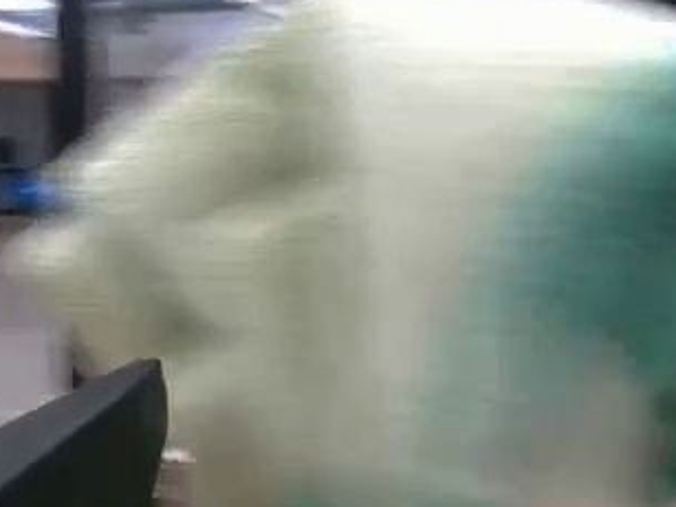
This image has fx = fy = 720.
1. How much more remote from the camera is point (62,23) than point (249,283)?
524 mm
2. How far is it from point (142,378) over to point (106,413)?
11 mm
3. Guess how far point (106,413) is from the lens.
87 mm
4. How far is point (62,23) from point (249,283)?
608 mm
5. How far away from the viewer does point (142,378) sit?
98 mm
